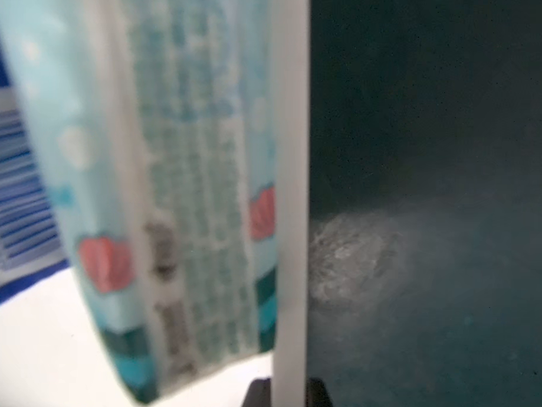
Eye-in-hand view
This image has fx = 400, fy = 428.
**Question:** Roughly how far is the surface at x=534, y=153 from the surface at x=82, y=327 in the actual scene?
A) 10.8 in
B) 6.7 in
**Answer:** B

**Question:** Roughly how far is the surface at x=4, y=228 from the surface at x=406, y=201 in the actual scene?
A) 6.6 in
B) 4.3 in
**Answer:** B

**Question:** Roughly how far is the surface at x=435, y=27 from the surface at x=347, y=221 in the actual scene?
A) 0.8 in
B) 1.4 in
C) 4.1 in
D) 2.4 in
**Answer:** D

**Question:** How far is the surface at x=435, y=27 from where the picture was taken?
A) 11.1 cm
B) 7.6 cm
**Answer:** A

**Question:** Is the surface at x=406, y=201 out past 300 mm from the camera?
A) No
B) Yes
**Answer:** A

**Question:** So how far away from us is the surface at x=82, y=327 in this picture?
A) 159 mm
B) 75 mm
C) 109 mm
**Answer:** A

